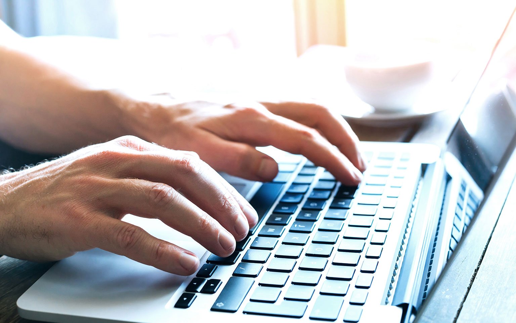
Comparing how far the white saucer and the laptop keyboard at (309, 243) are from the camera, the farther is the white saucer.
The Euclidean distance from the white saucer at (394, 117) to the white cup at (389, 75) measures 1.7 inches.
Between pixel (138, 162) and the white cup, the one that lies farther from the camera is the white cup.
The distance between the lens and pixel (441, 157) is 26.7 inches.
